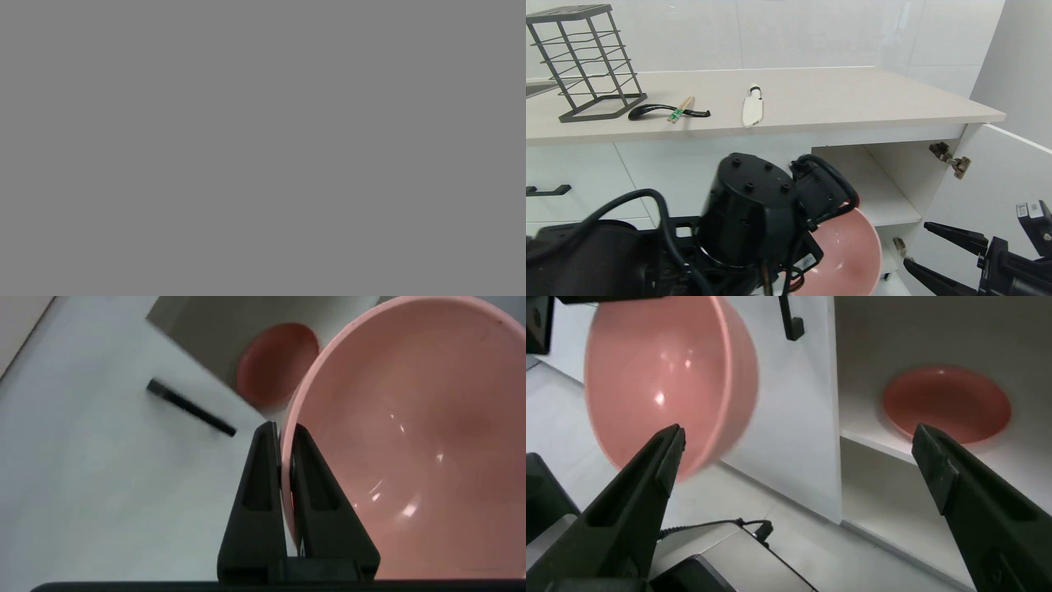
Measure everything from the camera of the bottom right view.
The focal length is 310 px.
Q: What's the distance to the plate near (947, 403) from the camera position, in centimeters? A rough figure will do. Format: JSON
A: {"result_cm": 46}
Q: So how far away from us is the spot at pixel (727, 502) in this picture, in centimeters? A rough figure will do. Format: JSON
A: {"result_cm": 90}
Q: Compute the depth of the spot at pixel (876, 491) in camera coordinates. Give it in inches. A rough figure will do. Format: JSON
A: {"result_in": 28}
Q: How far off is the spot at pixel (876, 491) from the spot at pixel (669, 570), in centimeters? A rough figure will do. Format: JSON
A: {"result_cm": 46}
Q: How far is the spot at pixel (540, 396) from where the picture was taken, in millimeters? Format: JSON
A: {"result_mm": 1449}
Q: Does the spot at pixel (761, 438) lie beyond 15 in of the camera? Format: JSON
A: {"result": true}
